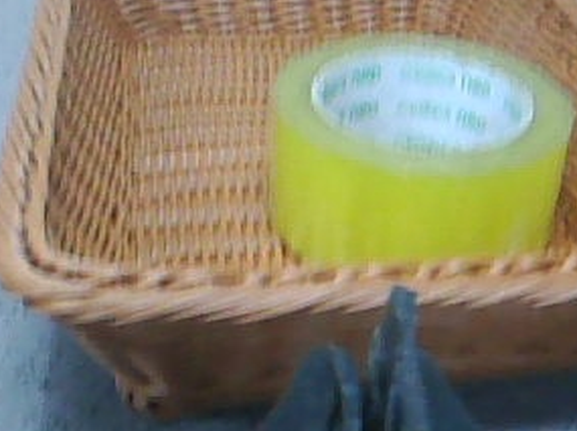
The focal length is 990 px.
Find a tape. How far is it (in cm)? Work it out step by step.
Position in the image: (436, 179)
Edges: (274, 149), (565, 149)
Size in the image = 565 − 274 = 291 px
Actual size ≈ 10.1 cm
Distance = focal length × actual size / size in the image = 990 × 10.1 / 291 = 34.4 cm
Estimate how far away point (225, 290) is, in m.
0.250
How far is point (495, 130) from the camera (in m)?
0.380
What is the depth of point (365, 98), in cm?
39.2
